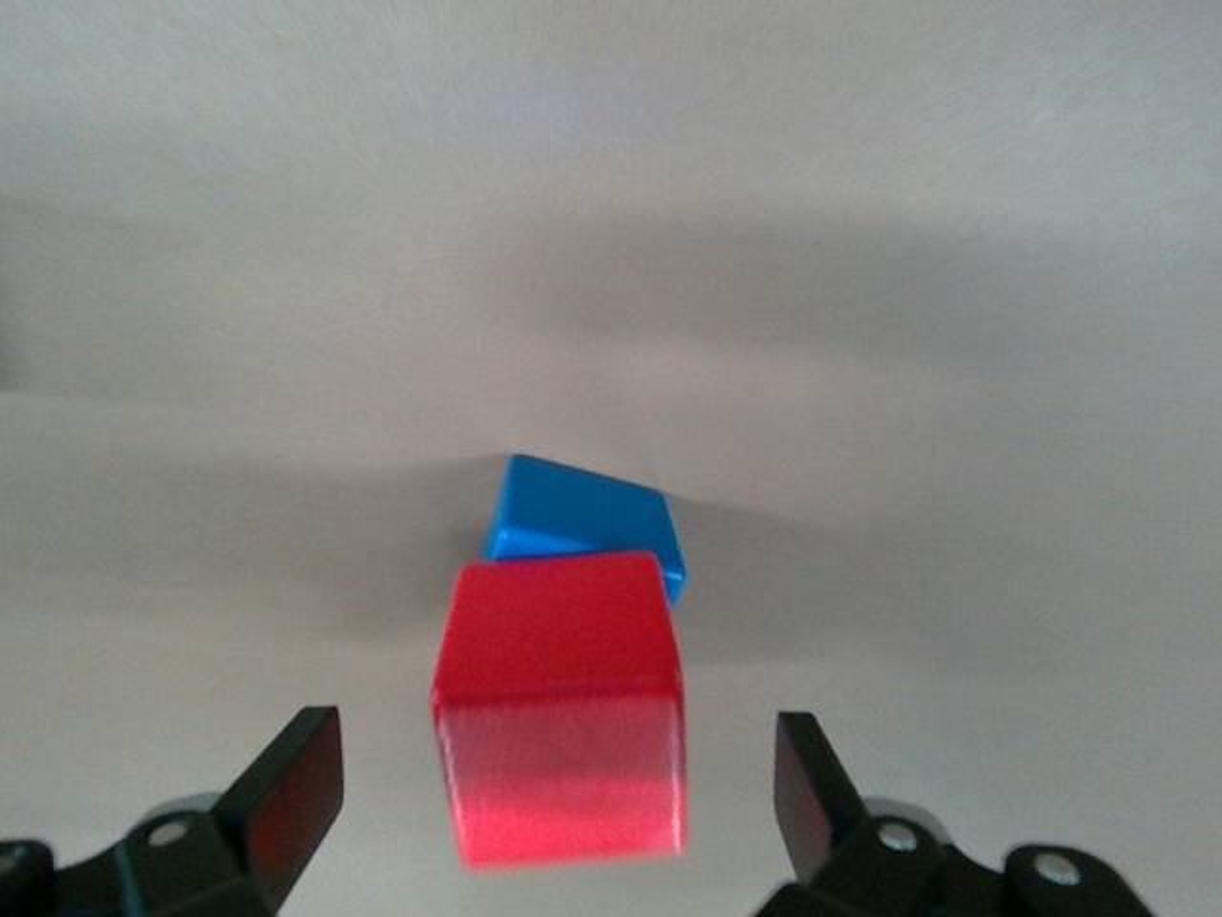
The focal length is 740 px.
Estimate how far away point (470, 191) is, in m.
0.194
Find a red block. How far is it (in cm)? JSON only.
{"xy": [560, 726], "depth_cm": 14.4}
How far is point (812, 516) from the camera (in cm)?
23.5
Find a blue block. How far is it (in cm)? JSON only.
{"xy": [577, 512], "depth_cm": 20.0}
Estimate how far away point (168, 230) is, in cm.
19.4
